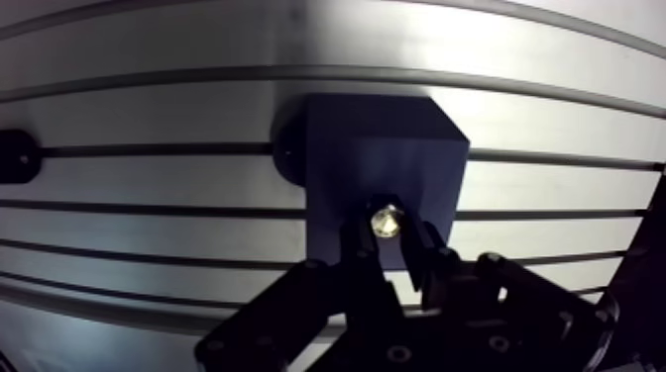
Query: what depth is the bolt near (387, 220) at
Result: Maybe 6.7in.
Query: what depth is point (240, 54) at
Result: Maybe 8.2in.
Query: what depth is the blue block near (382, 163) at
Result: Maybe 6.6in.
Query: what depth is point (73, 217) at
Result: Maybe 10.7in.
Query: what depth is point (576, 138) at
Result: Maybe 9.1in.
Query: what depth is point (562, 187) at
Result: Maybe 9.9in.
